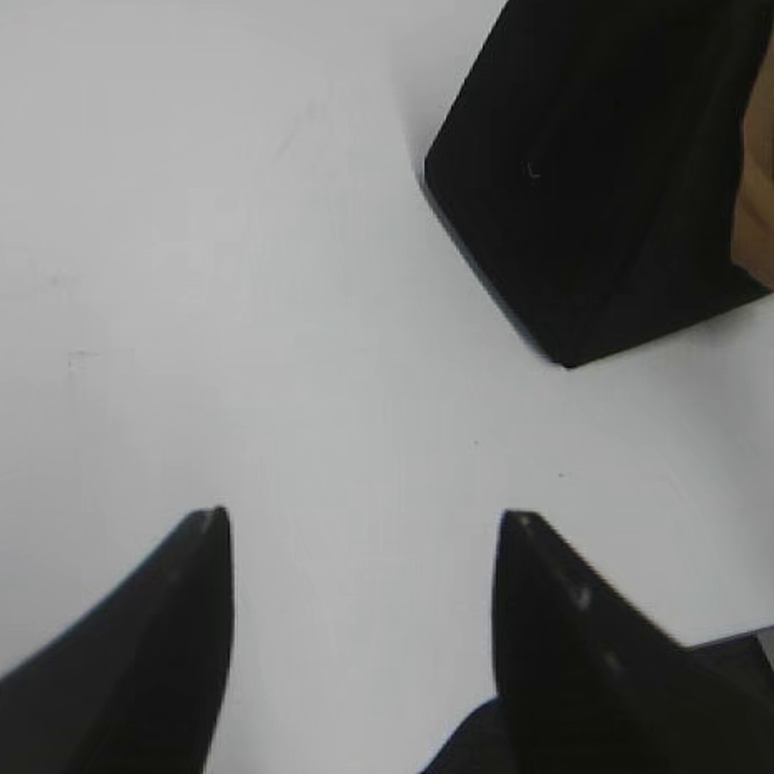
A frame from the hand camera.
[request] how far is the bag seen at [649, 162] off the gripper line vertically in the hand cam
[reply] Up 31 mm.
[request] If the hand keeps moving straight where it points, how far until the fingertips are level with the bag seen at [649, 162]?
[reply] 213 mm.
[request] Is the bag seen at [649, 162] to the gripper's left or to its right?
[reply] Right.
